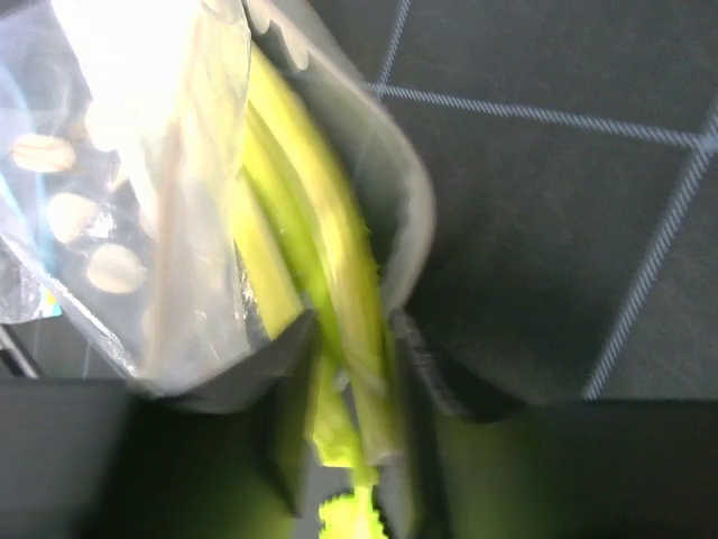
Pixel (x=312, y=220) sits 16.0 cm from the camera.
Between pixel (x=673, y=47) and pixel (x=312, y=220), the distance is 11.8 cm.
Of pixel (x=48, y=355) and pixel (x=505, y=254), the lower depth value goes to pixel (x=505, y=254).
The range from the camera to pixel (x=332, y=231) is 15.5 cm.
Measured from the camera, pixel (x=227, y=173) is 17.4 cm away.
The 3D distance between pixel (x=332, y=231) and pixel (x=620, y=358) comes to 9.8 cm.
